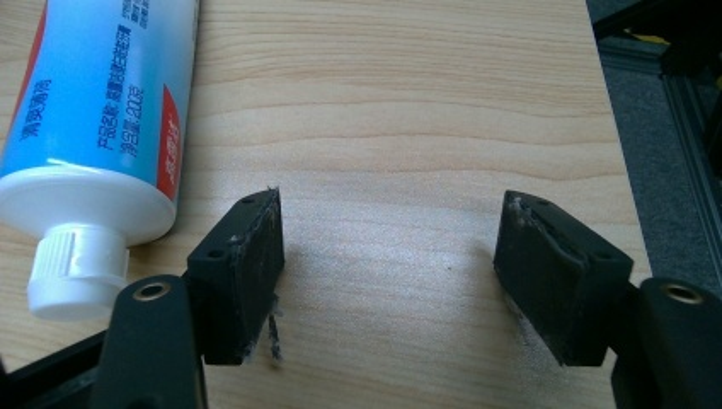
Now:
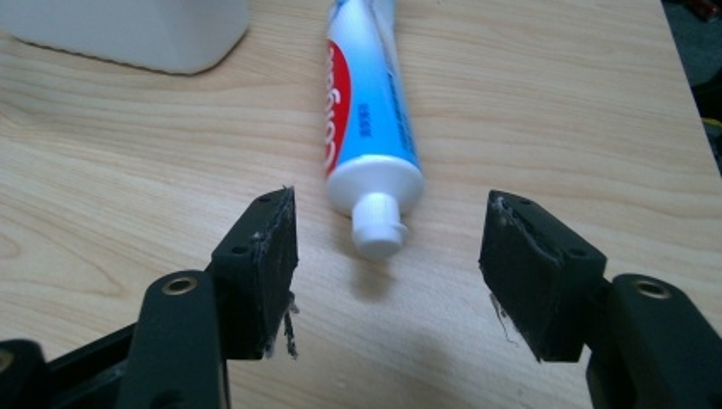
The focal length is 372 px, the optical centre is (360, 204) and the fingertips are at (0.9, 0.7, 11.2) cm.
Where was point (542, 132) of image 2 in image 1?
[390, 82]
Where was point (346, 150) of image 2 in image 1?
[7, 160]
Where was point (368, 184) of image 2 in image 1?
[53, 211]
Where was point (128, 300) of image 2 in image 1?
out of view
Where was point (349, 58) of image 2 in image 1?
[52, 12]
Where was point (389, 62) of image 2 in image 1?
[136, 9]
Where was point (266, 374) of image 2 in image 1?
out of view
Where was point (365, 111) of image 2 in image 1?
[42, 93]
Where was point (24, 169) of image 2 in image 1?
out of view
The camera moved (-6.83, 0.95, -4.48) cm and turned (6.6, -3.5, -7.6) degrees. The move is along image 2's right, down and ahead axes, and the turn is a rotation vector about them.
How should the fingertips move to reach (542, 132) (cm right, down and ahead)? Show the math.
Same point in image 1: (390, 82)
Lens distortion: small
Corrected for the turn = (390, 82) rotated by (-6.6, 3.5, 7.6) degrees = (425, 133)
Shift in x = 425 - 542 = -117 px
Pixels from centre = 425 - 360 = 65 px
Depth = (focal length * move right - pixels from centre * move ahead) / shift = (372 * (-6.83) - 65 * (-4.48)) / (-117) = (-2540.76 - (-291.2)) / (-117) = -2249.56 / (-117) = 19.2 cm
Right of the camera = (x - centre x) * depth / focal length = (542 - 360) * 19.2 / 372 = 9.4 cm
Down from the camera = (y - centre y) * depth / focal length = (132 - 204) * 19.2 / 372 = -3.7 cm
Offset = (right, down, depth) - fingertips = (9.4, -3.7, 19.2) - (0.9, 0.7, 11.2) = (8.5, -4.4, 8.0) cm
Would closing now pinch that exact spot? no
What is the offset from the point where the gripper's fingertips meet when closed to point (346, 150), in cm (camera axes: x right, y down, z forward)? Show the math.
Same point in image 1: (7, 160)
Lens distortion: small
Corrected for the turn = (7, 160) rotated by (-6.6, 3.5, 7.6) degrees = (57, 162)
Shift in x = 57 - 346 = -289 px
Pixels from centre = 57 - 360 = -303 px
Depth = (focal length * move right - pixels from centre * move ahead) / shift = (372 * (-6.83) - (-303) * (-4.48)) / (-289) = (-2540.76 - 1357.44) / (-289) = -3898.2 / (-289) = 13.5 cm
Right of the camera = (x - centre x) * depth / focal length = (346 - 360) * 13.5 / 372 = -0.5 cm
Down from the camera = (y - centre y) * depth / focal length = (150 - 204) * 13.5 / 372 = -2.0 cm
Offset = (right, down, depth) - fingertips = (-0.5, -2.0, 13.5) - (0.9, 0.7, 11.2) = (-1.4, -2.7, 2.3) cm
Would closing now pinch that exact spot? no
